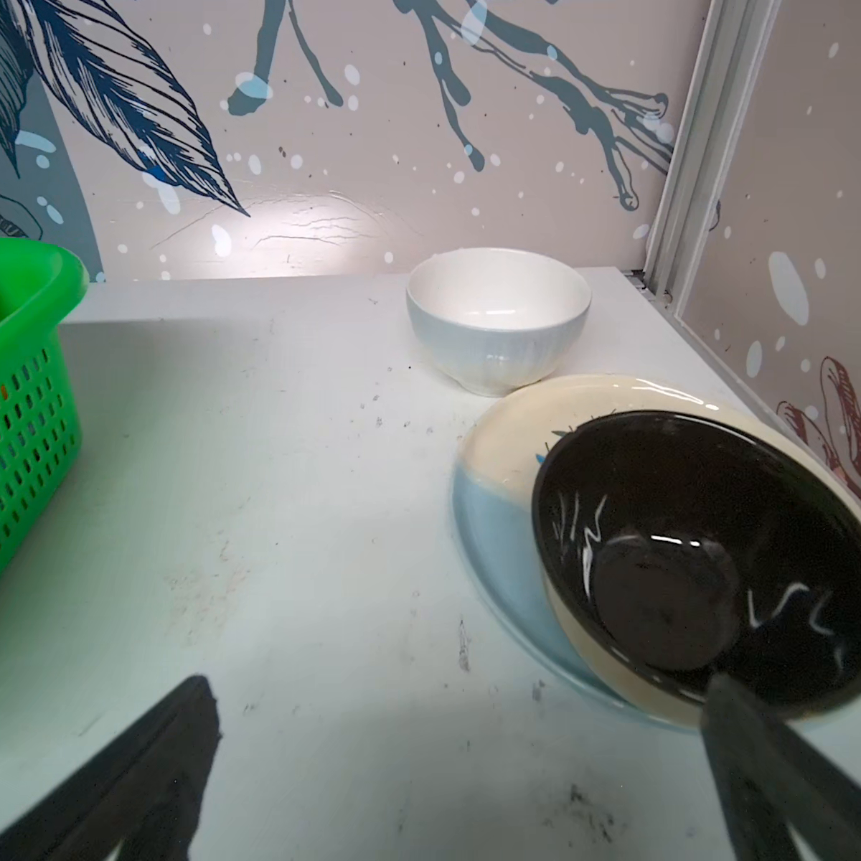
Tell me how to nudge the arm so it's aiming right at the small white bowl at (496, 303).
0.030 m to the right, 0.001 m up.
How far forward is the cream-and-pale-blue plate at (506, 446), measured from the fingertips along where the gripper points?
0.186 m.
How far does the arm still need to advance before the fingertips are even with the small white bowl at (496, 303)?
0.314 m.
Left of the end effector or right of it, where's the cream-and-pale-blue plate at (506, 446)?
Right.
how far forward must the claw go to be level with the glossy black bowl at (711, 551)
0.100 m.
